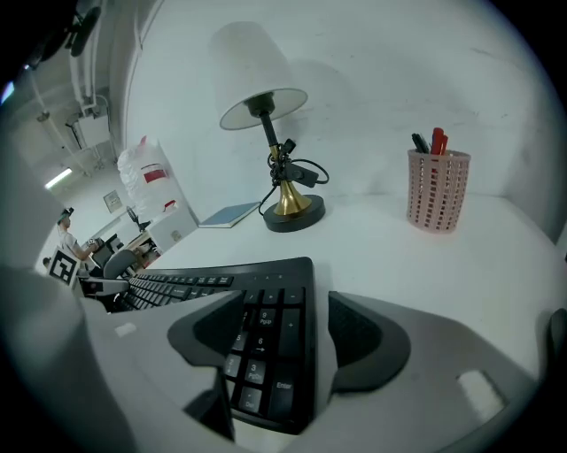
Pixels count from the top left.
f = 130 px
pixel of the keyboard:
(x=267, y=341)
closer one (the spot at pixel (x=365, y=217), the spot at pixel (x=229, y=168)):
the spot at pixel (x=365, y=217)
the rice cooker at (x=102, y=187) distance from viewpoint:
not in view
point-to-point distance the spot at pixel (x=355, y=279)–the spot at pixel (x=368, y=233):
8 cm
